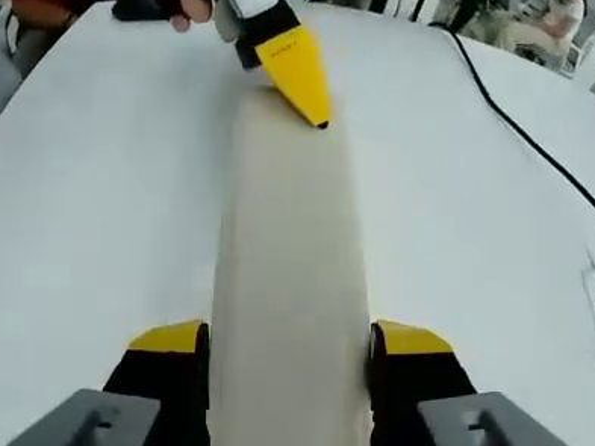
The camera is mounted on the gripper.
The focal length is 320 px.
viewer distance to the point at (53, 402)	11.7 centimetres
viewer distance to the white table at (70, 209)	17.7 centimetres
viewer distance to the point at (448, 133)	27.8 centimetres
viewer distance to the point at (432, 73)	33.8 centimetres
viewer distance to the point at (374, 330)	10.9 centimetres
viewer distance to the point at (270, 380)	9.3 centimetres
